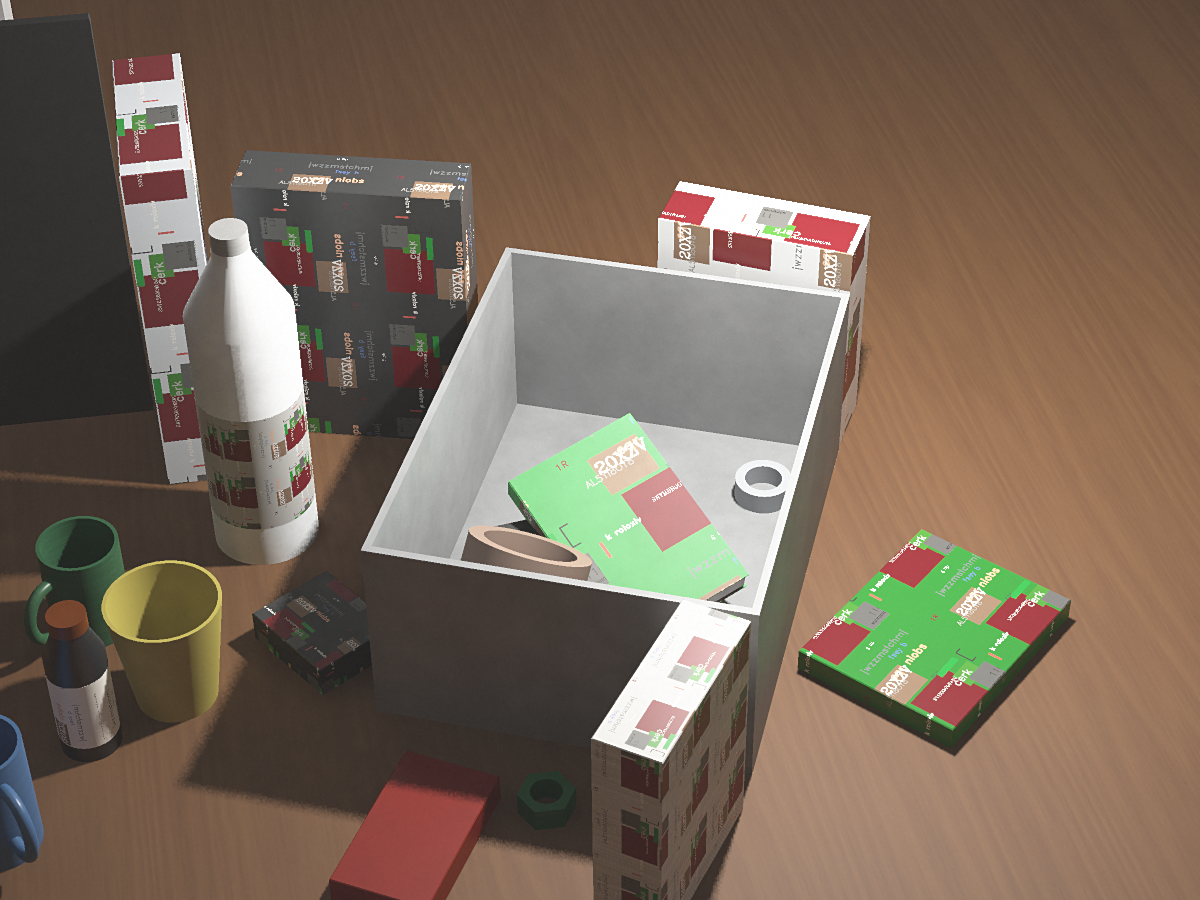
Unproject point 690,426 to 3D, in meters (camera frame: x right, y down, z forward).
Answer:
(0.081, -0.021, 2.145)

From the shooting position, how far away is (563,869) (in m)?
1.762

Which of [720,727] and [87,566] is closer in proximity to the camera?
[720,727]

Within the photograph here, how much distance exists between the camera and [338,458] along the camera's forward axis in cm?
212.4

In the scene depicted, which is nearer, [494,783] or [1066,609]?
[494,783]

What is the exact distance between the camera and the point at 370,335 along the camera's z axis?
6.802 feet

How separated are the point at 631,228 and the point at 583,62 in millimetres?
325

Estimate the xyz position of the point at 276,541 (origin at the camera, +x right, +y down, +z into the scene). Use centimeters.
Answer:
(-27.0, 7.6, 200.5)

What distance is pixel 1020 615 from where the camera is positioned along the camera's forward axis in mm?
1934

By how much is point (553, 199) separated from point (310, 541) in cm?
55.7

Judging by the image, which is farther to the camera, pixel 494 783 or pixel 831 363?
pixel 831 363

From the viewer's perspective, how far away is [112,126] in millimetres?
2549

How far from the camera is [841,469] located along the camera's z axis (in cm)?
210.7

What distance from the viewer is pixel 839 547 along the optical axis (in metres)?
2.029

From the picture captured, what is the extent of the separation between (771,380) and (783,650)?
0.278 metres

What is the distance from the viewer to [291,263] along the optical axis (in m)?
2.034

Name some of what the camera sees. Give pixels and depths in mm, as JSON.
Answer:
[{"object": "book", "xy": [628, 516], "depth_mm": 1951}]

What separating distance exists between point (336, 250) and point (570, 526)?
1.023 feet
